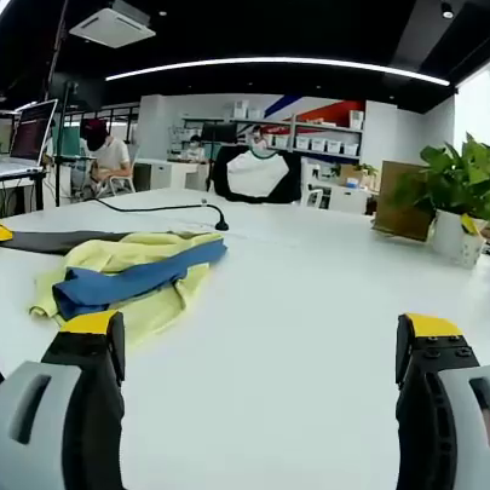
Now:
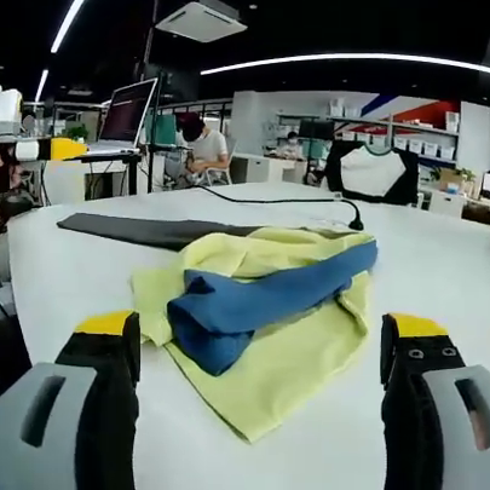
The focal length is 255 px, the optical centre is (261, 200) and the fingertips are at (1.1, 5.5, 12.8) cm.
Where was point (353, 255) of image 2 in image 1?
[198, 251]
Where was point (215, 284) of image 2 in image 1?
[80, 274]
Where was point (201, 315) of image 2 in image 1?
[70, 293]
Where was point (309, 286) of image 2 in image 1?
[152, 275]
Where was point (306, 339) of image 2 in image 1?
[144, 310]
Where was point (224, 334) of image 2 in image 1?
[86, 305]
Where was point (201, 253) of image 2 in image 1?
[81, 256]
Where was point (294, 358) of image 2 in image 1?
[131, 322]
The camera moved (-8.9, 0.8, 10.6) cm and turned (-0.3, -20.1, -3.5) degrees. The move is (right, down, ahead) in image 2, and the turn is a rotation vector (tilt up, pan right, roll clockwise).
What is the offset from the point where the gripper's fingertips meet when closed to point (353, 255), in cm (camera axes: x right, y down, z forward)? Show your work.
In image 1: (198, 251)
Lens distortion: too large to triangulate
Estimated depth ≈ 31.8 cm
Right of the camera ≈ 12.3 cm
Down from the camera ≈ 7.3 cm
From the fingertips = (right, down, depth) − fingertips = (12.3, 7.3, 31.8) − (1.1, 5.5, 12.8) = (11.2, 1.8, 19.0) cm
Between the fingers? no
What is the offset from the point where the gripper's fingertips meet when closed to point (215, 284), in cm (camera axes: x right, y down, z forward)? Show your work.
In image 1: (80, 274)
Lens distortion: too large to triangulate
Estimated depth ≈ 19.3 cm
Right of the camera ≈ -3.7 cm
Down from the camera ≈ 6.7 cm
From the fingertips = (right, down, depth) − fingertips = (-3.7, 6.7, 19.3) − (1.1, 5.5, 12.8) = (-4.8, 1.2, 6.5) cm
Between the fingers? no
